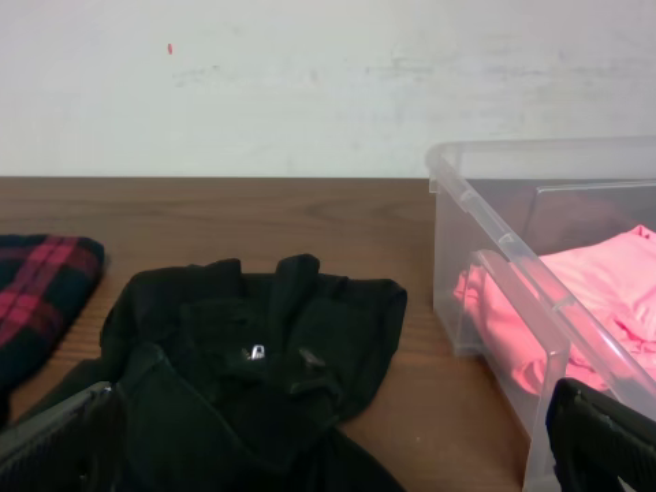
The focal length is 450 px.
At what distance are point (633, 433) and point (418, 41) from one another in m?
0.53

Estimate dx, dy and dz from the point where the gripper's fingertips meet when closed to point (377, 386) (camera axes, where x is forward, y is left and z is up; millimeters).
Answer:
(197, -34, -58)

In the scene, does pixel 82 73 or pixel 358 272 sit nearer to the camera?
pixel 358 272

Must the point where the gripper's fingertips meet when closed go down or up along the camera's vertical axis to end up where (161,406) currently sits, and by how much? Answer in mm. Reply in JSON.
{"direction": "down", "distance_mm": 38}

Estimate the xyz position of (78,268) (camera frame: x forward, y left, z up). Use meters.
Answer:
(0.376, 0.212, -0.019)

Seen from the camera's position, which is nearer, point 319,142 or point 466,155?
point 466,155

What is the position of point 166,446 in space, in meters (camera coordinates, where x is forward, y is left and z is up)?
(0.186, 0.068, -0.085)

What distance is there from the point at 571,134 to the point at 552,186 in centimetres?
30.1

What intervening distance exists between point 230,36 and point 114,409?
515 millimetres

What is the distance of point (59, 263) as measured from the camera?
37.2cm

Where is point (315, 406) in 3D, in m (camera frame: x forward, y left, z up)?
(0.225, 0.007, -0.082)

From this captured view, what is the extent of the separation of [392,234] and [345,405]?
24.7 centimetres

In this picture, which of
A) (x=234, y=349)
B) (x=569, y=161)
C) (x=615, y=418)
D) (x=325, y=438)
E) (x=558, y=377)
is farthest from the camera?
(x=569, y=161)

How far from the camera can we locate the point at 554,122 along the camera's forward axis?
566 mm

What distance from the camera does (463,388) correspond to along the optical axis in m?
0.30

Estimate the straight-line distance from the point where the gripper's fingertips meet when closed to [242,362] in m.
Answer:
0.15

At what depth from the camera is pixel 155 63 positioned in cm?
53.7

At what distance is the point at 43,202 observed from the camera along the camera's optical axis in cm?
54.0

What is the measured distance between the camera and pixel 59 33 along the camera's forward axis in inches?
20.54

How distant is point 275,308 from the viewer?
0.28 m

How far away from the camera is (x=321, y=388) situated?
244 millimetres

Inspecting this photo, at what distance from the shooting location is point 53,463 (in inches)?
2.96

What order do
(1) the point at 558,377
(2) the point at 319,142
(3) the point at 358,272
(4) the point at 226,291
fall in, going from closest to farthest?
(1) the point at 558,377, (4) the point at 226,291, (3) the point at 358,272, (2) the point at 319,142

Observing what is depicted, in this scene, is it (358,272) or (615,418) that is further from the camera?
(358,272)

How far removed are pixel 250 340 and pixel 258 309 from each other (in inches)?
1.09

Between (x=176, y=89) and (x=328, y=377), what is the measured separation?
44.7 centimetres

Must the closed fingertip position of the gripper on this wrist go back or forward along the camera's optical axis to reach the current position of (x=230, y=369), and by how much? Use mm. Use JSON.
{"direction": "forward", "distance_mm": 133}
